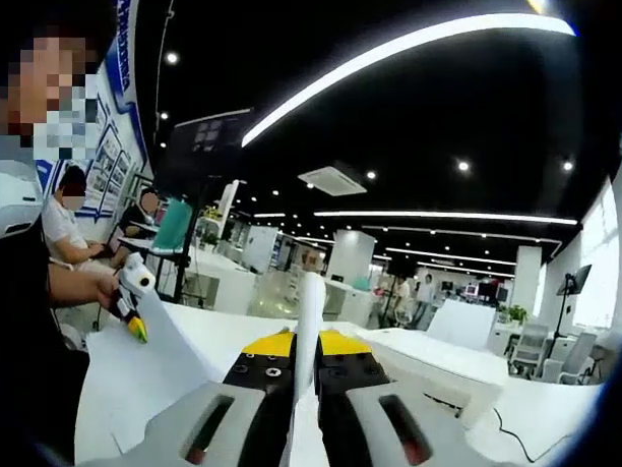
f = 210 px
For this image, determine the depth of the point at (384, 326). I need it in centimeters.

390.3 centimeters.

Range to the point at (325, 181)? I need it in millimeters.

3708 millimeters.

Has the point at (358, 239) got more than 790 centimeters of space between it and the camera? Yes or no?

No.

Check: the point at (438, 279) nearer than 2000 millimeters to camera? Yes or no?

No.

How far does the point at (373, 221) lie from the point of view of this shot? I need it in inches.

215.5 inches.

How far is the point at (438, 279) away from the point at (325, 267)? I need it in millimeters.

3357 millimeters.

